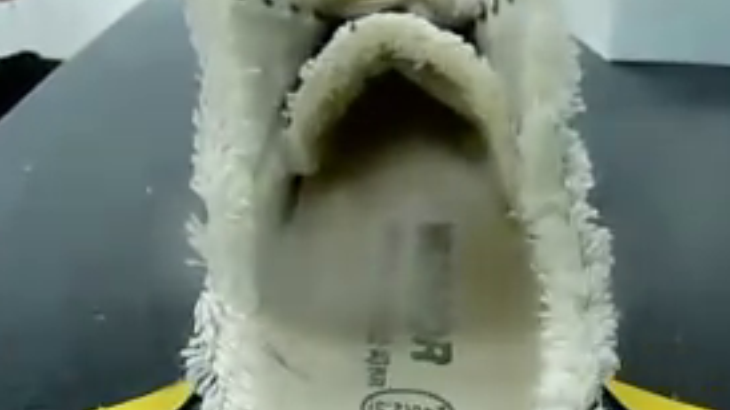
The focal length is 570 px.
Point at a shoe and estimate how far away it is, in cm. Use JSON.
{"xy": [398, 352], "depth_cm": 11.3}
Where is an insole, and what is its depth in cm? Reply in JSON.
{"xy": [398, 299], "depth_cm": 12.6}
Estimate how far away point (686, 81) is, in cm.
32.1
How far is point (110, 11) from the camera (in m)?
1.401
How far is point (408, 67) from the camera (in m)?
0.127
